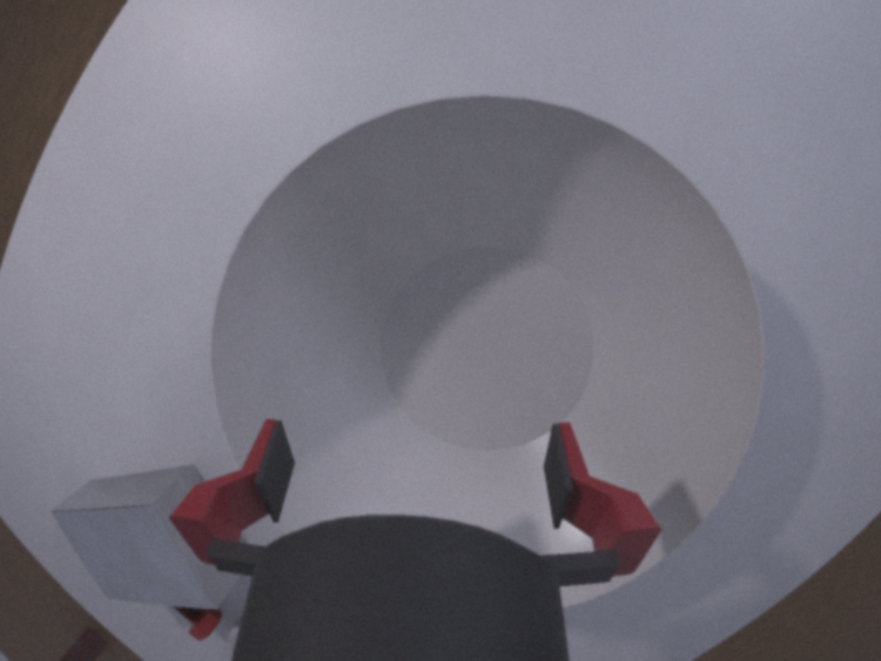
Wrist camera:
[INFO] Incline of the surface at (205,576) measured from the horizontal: 89 degrees
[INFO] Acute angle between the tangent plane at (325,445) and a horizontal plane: 46 degrees
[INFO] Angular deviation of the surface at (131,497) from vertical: 0 degrees
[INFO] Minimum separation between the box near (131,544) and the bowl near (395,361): 0.103 m
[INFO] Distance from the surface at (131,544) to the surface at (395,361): 0.228 m
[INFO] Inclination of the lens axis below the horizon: 73 degrees
